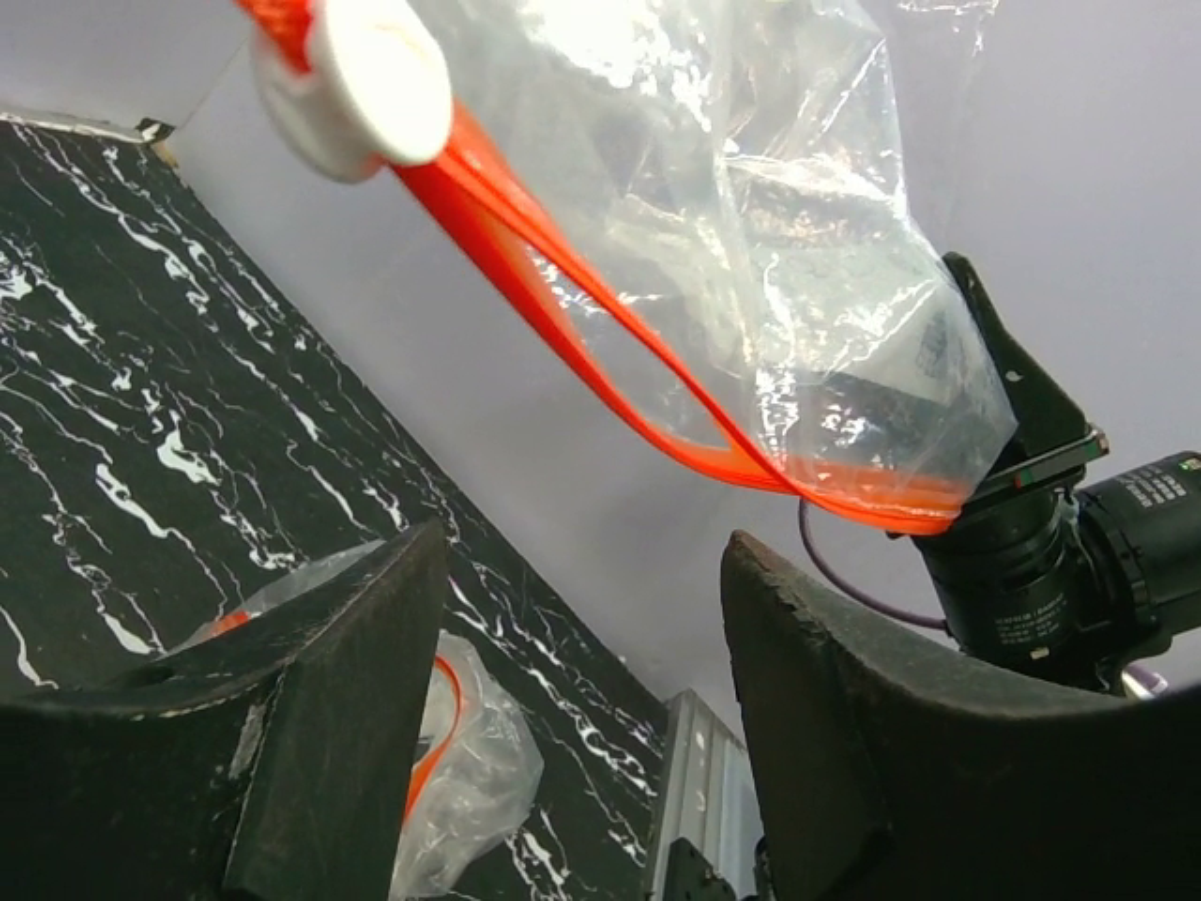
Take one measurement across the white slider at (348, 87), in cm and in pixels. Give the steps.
Physical size ≈ 2.3 cm
Edge pixels: (267, 110), (444, 61)
Apparent size = √((444 − 267)² + (110 − 61)²) = 184 px
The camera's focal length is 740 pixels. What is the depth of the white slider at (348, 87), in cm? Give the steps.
Depth = focal length × physical size / apparent size = 740 × 2.3 / 184 = 9.2 cm
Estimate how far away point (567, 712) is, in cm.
57.6
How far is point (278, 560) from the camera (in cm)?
44.9
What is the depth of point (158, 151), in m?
0.703
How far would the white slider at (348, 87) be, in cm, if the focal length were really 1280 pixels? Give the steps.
Depth = focal length × physical size / apparent size = 1280 × 2.3 / 184 = 16.0 cm
